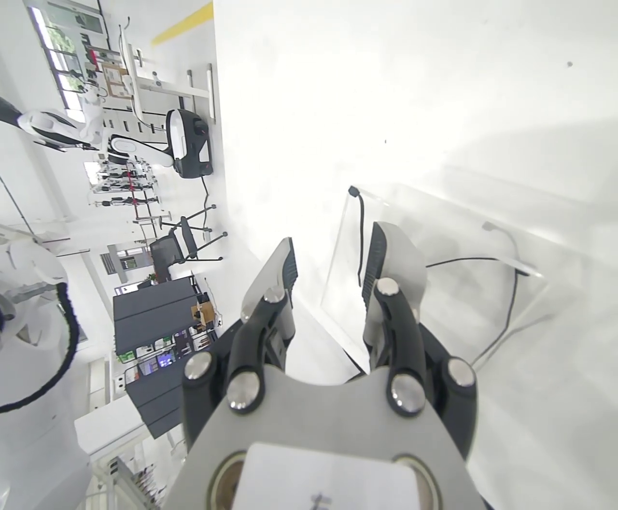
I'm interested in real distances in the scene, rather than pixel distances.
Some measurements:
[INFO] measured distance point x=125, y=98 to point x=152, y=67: 1.9m
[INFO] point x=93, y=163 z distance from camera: 4.1m
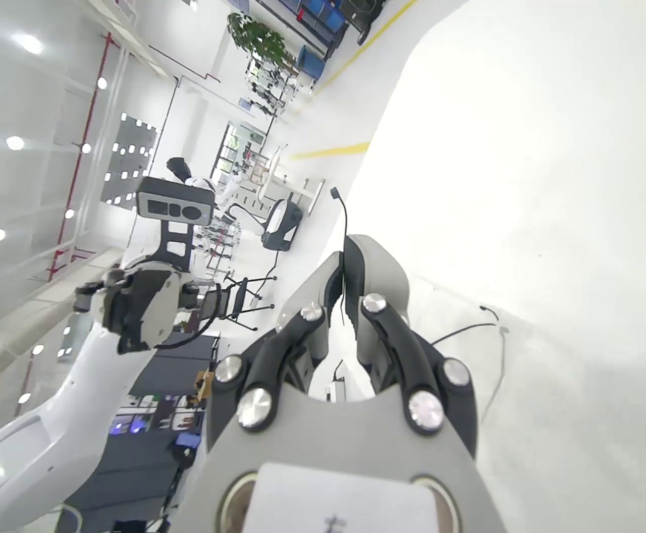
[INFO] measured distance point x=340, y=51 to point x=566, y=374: 5.2m
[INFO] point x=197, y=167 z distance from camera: 5.6m
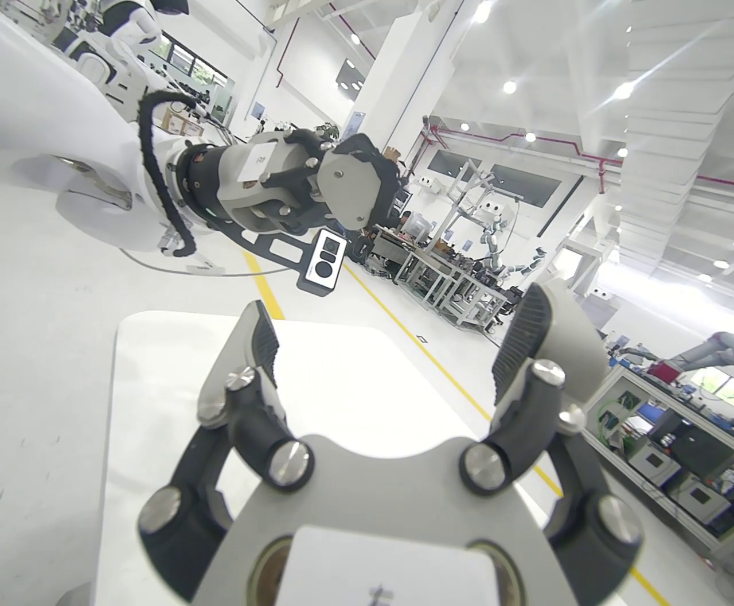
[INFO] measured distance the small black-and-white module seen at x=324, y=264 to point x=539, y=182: 7.6m
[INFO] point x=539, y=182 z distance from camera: 6.3m
